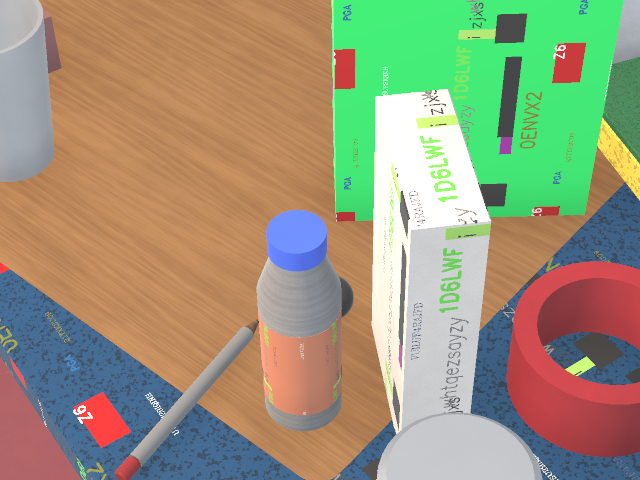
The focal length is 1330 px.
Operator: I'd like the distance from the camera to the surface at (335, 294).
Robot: ~26.8 inches
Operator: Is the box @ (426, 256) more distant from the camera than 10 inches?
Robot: yes
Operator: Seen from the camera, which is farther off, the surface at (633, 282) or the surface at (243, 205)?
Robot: the surface at (243, 205)
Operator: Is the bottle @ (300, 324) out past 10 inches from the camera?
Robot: yes
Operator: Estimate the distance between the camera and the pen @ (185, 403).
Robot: ~29.4 inches
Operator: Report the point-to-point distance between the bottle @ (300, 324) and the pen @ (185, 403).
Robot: ~4.3 inches
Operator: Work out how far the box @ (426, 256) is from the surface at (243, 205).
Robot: ~10.7 inches
